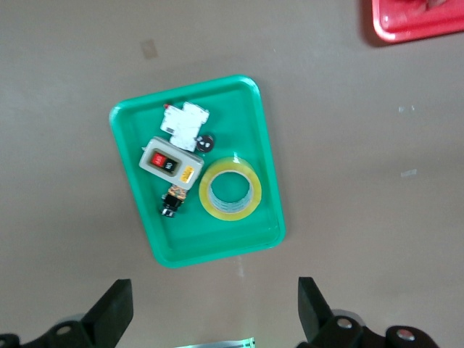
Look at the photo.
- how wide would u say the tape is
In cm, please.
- 11.0 cm.
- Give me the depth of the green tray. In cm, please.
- 58.1 cm.
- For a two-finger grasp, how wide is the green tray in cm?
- 26.3 cm.
